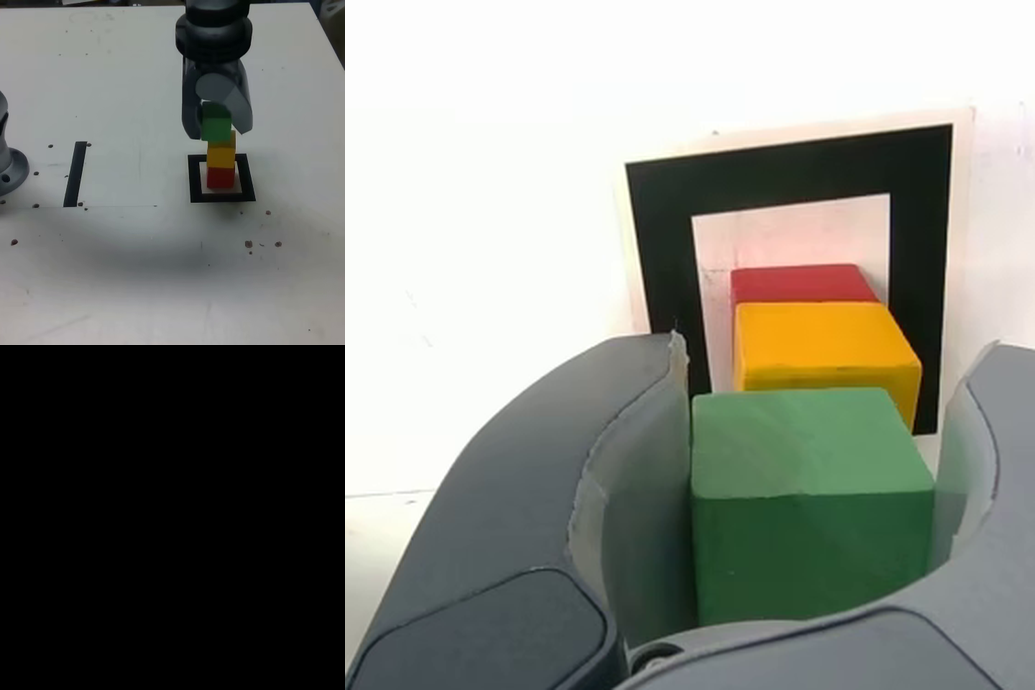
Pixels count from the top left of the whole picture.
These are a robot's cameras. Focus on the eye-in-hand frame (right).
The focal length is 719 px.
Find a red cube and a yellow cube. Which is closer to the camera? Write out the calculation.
Red cube: at (801, 283), depth ≈ 21.6 cm
Yellow cube: at (826, 346), depth ≈ 17.2 cm
Comparison: 17.2 < 21.6
Closer to the camera: yellow cube
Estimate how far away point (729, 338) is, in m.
0.242
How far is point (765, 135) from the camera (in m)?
0.211
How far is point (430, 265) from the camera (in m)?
0.231
